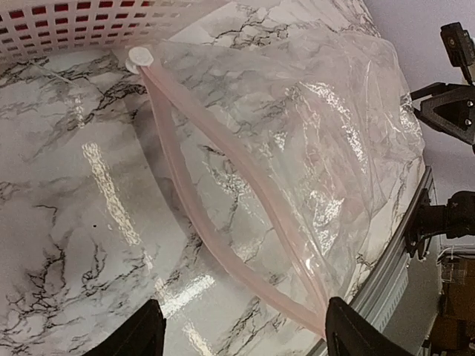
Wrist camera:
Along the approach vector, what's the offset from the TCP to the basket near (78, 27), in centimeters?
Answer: 5.8 centimeters ahead.
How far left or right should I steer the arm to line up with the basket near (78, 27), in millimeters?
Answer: It's 88 millimeters left.
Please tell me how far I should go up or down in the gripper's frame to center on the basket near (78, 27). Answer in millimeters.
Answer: Go 122 millimeters up.
